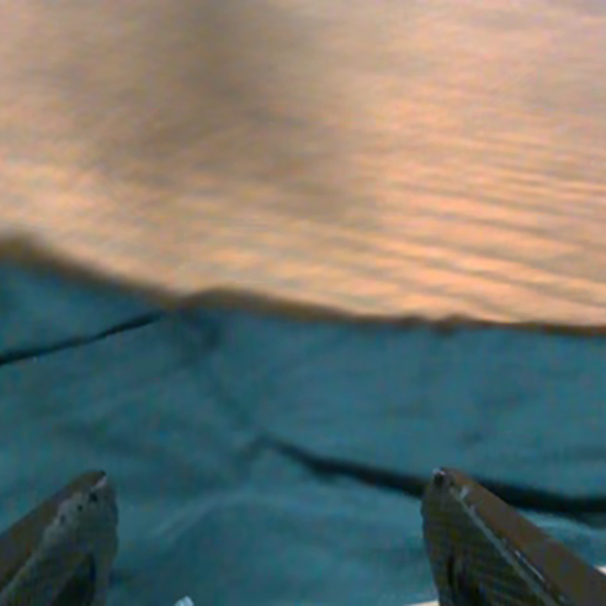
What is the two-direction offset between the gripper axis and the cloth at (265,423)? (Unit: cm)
Left by 0.3cm / down by 9.4cm.
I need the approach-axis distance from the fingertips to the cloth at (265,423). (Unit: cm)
Approx. 13.8cm.
